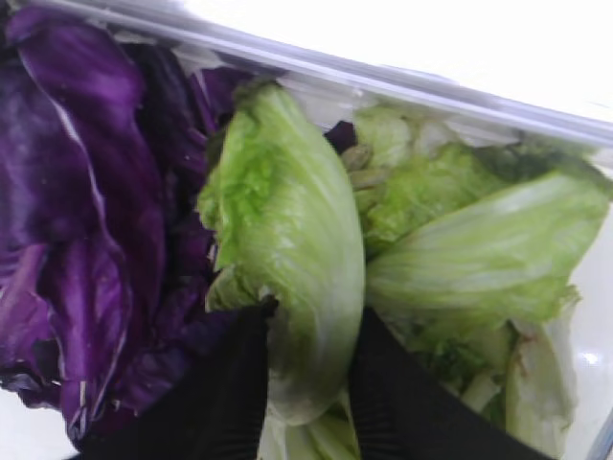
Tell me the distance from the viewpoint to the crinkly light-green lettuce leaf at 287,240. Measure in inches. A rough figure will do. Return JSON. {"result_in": 4}
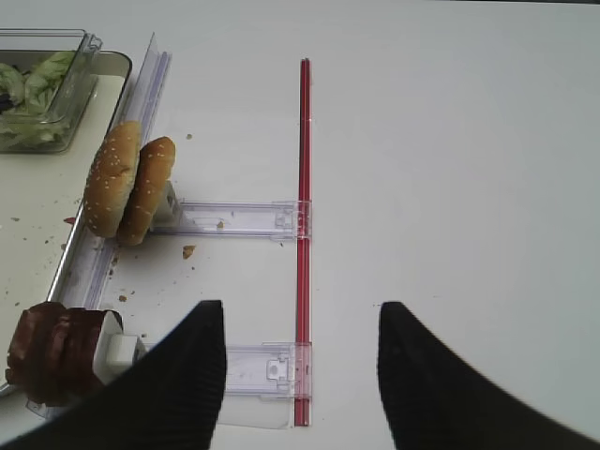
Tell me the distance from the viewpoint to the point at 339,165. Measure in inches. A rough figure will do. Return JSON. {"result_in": 18}
